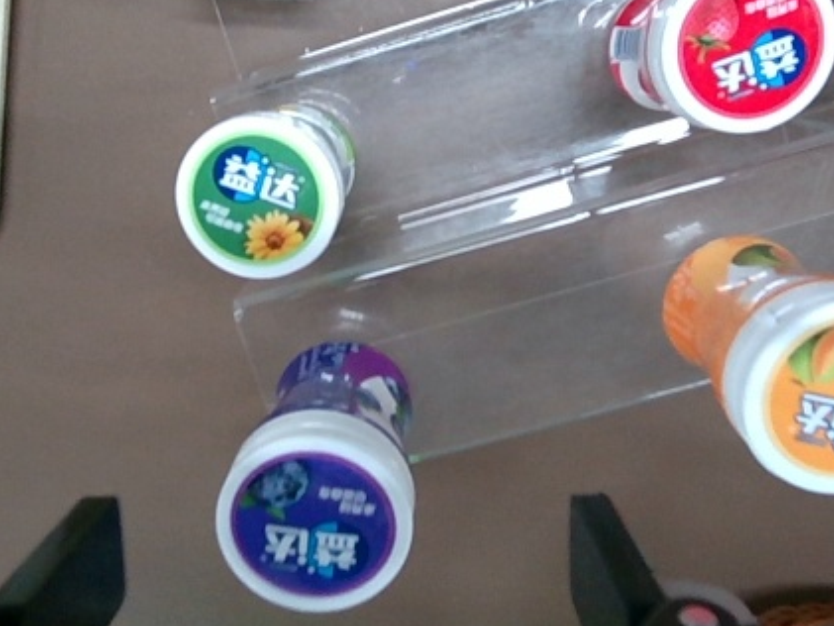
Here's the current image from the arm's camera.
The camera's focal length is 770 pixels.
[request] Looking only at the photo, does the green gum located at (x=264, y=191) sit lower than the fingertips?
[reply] no
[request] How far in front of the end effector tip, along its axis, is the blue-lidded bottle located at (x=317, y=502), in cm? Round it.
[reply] roughly 5 centimetres
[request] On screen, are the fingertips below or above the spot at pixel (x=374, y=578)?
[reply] above
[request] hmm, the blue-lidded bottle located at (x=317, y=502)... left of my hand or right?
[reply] left
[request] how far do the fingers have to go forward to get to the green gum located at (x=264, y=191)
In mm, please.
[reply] roughly 104 millimetres
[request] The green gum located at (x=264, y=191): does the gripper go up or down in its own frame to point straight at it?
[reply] up
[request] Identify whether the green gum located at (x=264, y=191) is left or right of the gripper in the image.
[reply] left
